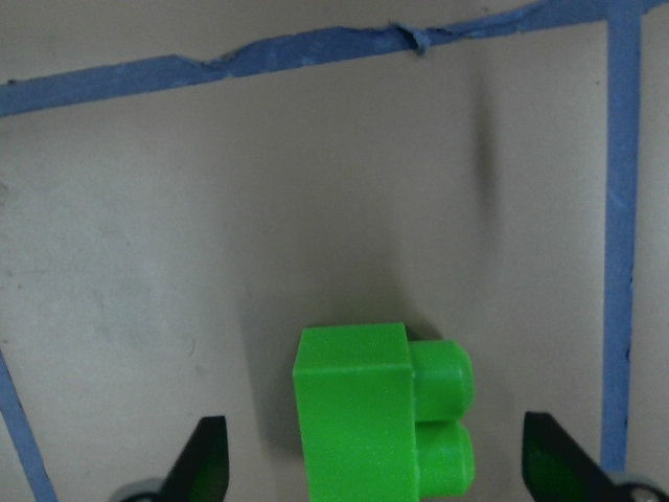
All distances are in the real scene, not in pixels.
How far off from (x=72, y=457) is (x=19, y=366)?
0.151 ft

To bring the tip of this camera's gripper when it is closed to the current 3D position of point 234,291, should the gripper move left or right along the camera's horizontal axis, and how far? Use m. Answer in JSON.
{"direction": "left", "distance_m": 0.049}

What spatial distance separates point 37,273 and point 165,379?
0.062m

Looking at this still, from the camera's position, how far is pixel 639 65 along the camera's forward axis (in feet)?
0.490

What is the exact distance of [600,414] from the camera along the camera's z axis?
0.187 m

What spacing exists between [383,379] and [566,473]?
55 mm

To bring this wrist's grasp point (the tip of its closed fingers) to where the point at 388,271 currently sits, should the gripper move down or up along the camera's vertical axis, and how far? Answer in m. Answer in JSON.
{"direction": "up", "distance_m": 0.050}

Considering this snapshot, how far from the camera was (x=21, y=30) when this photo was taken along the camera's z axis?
155 mm

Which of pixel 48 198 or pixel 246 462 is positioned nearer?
pixel 48 198

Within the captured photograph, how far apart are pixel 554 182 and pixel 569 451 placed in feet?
0.277

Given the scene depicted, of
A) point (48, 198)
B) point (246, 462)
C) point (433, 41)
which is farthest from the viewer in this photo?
point (246, 462)

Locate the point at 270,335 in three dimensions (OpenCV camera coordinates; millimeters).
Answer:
(-25, 32, 184)

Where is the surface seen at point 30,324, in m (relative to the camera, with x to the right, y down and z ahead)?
(-0.119, 0.029, 0.188)

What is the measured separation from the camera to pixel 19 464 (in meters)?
0.209

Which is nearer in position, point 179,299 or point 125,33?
point 125,33

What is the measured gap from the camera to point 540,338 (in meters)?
0.179

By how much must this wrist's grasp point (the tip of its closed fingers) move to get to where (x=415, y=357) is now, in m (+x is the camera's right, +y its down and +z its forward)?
(0.015, -0.022, 0.004)

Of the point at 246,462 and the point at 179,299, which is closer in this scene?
the point at 179,299

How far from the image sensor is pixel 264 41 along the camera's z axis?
0.501ft

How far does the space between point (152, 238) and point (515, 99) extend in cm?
13.2

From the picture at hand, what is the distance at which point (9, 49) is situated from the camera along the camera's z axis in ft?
0.515

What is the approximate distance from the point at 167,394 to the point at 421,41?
160mm

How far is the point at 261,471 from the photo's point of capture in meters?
0.204

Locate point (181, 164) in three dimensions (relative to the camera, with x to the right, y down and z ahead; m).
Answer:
(-0.053, -0.029, 0.166)

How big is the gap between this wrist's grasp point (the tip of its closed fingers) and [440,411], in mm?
23

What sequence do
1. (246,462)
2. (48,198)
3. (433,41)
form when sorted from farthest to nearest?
(246,462), (48,198), (433,41)

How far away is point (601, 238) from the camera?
166 millimetres
